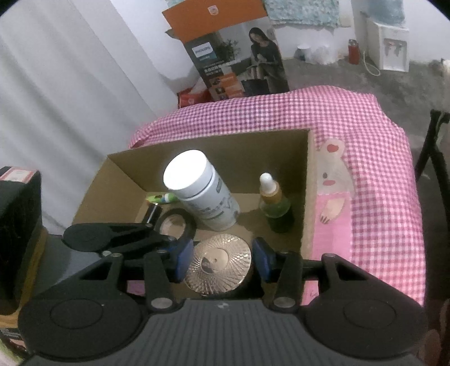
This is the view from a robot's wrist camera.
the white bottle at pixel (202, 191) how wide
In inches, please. 1.9 in
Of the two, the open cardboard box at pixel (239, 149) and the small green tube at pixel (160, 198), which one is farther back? The small green tube
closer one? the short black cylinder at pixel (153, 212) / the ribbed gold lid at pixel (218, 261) The ribbed gold lid
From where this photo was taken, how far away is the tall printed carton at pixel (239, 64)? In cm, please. 89.0 cm
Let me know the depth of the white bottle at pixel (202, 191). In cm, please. 20.6 cm
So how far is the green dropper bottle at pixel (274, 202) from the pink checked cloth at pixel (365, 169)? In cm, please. 14.3 cm
